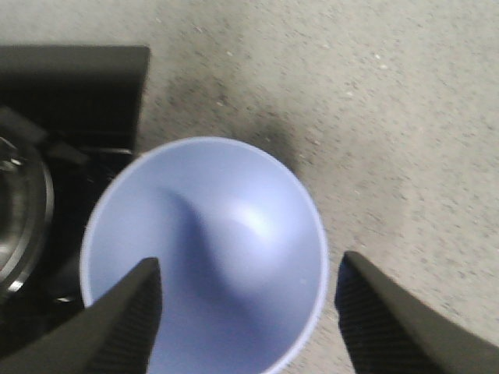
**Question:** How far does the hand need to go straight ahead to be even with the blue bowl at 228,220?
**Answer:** 163 mm

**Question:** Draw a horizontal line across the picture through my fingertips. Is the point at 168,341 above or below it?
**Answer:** below

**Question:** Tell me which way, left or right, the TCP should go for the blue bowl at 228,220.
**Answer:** left

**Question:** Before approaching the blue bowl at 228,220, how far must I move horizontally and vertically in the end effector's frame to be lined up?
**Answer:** left: 17 mm and down: 61 mm

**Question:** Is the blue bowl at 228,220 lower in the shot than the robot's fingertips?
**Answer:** no

